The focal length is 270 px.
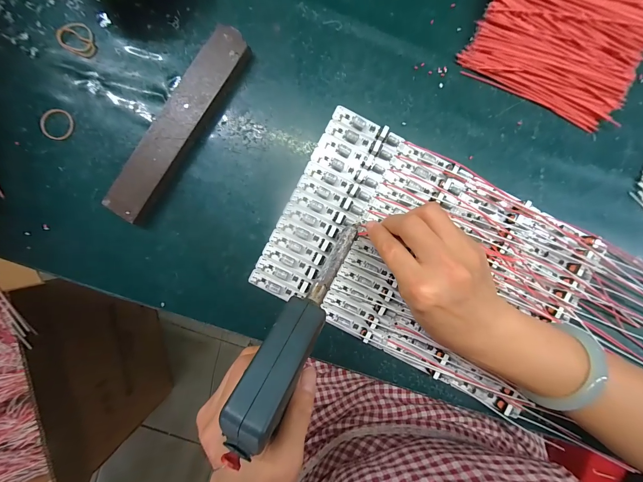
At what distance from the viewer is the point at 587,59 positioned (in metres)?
0.247

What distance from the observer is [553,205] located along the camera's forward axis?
274 mm

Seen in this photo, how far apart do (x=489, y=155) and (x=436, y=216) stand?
0.386 feet

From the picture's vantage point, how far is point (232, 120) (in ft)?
0.861

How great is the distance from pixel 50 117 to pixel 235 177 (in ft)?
0.605

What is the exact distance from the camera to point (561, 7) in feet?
0.788

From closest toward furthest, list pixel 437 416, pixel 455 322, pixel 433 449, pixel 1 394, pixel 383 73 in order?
pixel 455 322 → pixel 433 449 → pixel 383 73 → pixel 437 416 → pixel 1 394

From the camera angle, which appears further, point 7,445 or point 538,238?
point 7,445

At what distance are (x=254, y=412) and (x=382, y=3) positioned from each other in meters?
0.351

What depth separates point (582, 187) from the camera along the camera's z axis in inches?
10.72

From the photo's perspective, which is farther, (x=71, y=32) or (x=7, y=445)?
(x=7, y=445)

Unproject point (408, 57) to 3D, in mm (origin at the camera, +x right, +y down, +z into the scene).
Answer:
(83, -176, 261)

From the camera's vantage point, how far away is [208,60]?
0.247 m

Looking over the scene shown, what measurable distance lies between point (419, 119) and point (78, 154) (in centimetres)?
33.1

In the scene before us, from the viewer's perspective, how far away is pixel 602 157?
26.8 centimetres

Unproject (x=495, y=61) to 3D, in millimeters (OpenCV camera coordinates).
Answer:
(164, -170, 257)

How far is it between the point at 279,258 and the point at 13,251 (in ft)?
0.827

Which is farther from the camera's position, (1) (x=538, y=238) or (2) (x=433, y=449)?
(1) (x=538, y=238)

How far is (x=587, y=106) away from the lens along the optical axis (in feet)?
0.849

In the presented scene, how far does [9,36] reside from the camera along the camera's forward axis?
0.255 m

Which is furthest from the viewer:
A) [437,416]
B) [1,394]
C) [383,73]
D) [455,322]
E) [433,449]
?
[1,394]

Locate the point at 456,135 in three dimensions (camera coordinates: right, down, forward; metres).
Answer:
(0.132, -0.104, 0.267)

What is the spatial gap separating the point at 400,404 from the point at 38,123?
476mm
